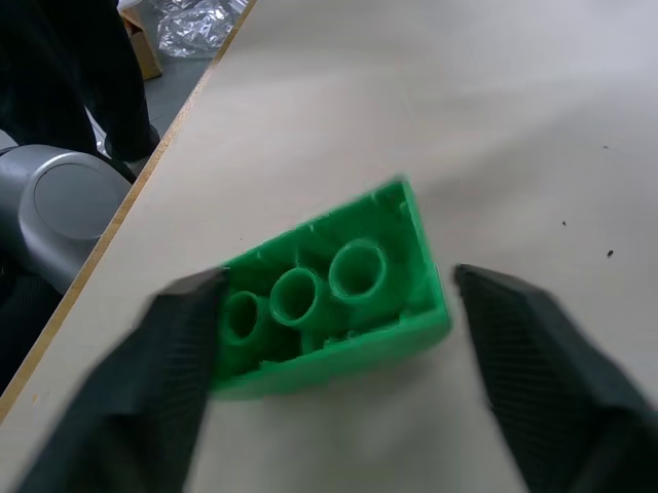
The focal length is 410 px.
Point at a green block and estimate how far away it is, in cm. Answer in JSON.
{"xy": [339, 297], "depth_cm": 8.5}
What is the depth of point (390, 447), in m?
0.09
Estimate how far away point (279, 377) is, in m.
0.09
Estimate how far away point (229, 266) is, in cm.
10.6
